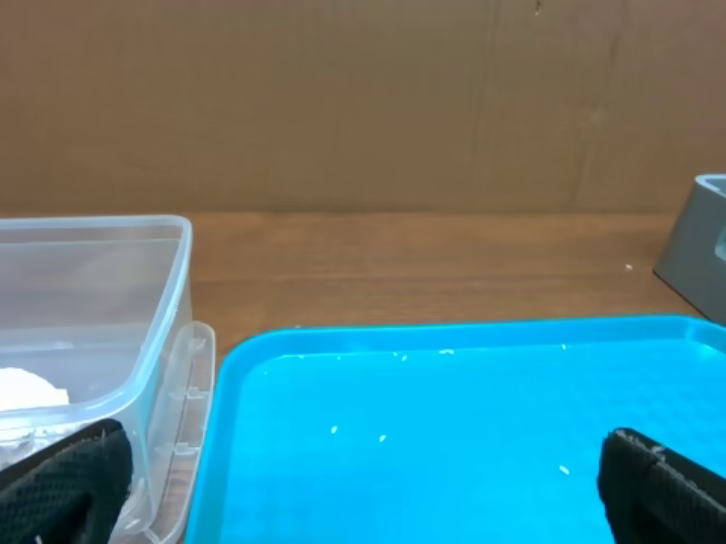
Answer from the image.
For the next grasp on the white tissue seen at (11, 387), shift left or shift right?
left
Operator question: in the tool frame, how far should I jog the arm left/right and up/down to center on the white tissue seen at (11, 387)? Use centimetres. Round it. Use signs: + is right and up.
(-20, -11)
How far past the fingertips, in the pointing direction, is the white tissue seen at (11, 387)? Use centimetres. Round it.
15
